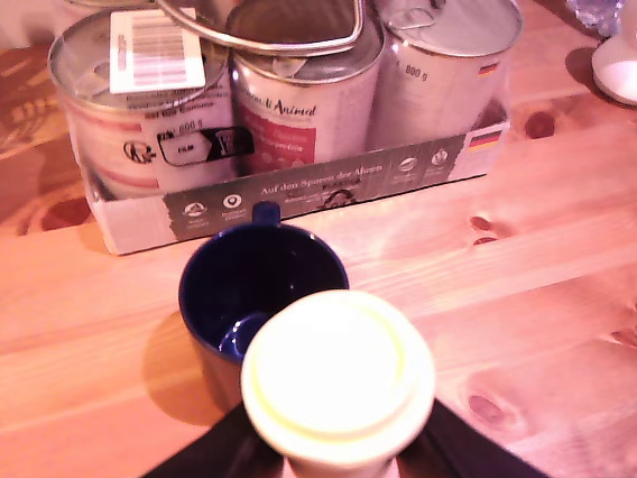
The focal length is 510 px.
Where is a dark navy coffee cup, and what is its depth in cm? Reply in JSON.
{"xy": [261, 264], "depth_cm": 28.7}
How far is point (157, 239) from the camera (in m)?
0.357
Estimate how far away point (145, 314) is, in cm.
33.7
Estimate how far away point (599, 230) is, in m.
0.398
